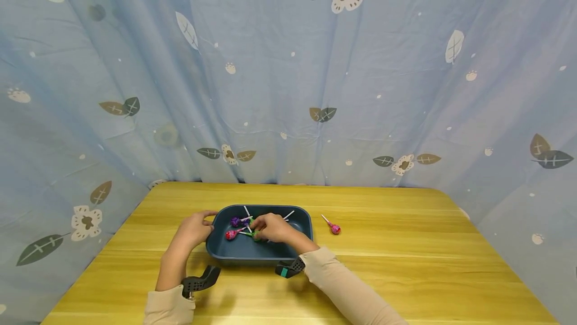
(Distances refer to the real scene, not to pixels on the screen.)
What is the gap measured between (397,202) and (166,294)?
25.61 inches

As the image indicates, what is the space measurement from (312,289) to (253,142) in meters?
0.440

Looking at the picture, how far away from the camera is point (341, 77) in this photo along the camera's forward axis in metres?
0.513

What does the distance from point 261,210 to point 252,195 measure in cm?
13.7

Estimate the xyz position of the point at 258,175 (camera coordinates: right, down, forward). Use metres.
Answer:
(-0.111, 0.048, 0.738)

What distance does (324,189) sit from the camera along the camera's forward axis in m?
0.732

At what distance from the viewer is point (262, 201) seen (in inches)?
26.55

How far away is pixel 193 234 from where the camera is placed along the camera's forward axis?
16.02 inches

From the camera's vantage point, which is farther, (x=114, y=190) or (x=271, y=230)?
(x=114, y=190)

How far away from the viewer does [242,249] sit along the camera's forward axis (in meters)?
0.534

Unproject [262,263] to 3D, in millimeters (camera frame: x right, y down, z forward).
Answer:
(-66, 261, 498)

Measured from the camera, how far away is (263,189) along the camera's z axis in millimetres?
728

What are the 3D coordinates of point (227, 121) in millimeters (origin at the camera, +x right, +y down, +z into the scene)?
(-177, -127, 592)

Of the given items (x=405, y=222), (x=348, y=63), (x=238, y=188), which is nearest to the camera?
(x=348, y=63)

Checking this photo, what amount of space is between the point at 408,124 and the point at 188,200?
696 mm

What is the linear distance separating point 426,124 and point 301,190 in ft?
1.448

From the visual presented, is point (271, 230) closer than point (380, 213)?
Yes

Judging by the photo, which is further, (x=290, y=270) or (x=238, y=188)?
(x=238, y=188)

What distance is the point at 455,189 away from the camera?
0.676 m

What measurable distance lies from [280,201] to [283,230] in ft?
0.698

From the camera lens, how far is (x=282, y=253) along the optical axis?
0.512 metres

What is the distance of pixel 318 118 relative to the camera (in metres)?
0.584

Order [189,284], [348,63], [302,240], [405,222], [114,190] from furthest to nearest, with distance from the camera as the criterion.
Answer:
[405,222] > [114,190] > [348,63] > [302,240] > [189,284]
